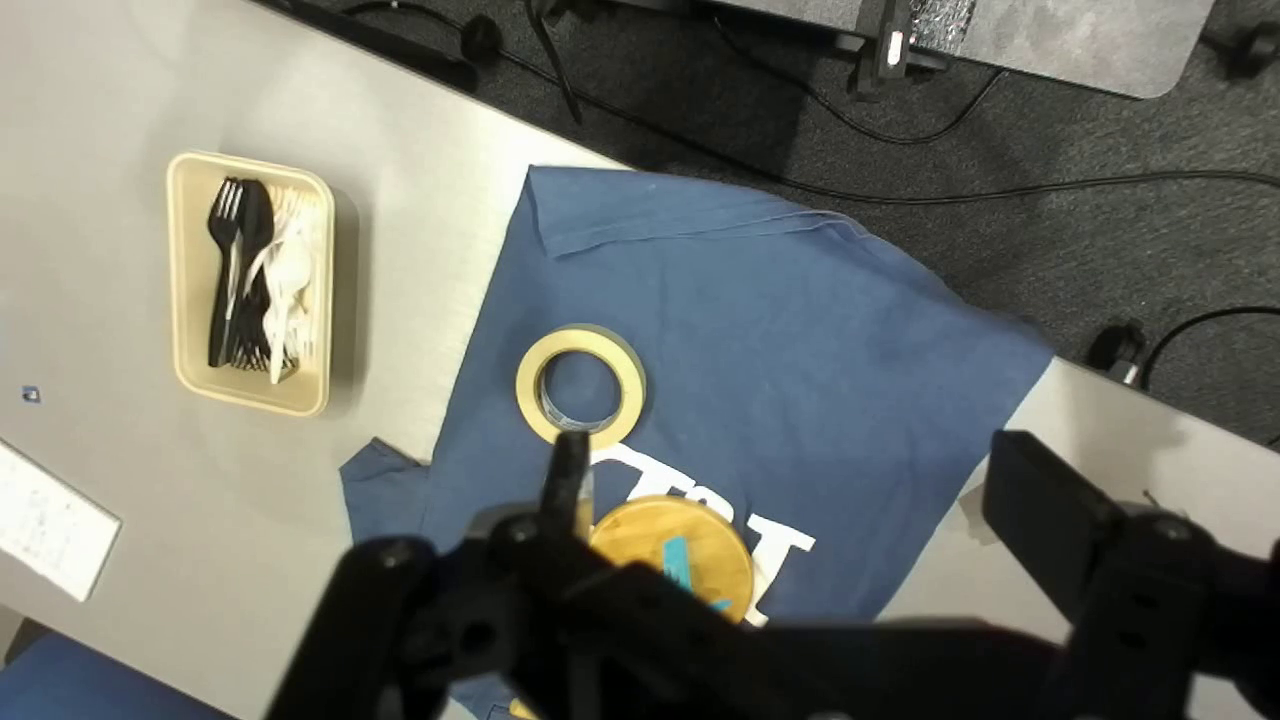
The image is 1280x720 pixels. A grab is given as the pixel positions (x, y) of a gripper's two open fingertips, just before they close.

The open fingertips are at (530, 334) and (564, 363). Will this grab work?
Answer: Yes

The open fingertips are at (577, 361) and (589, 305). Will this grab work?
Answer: Yes

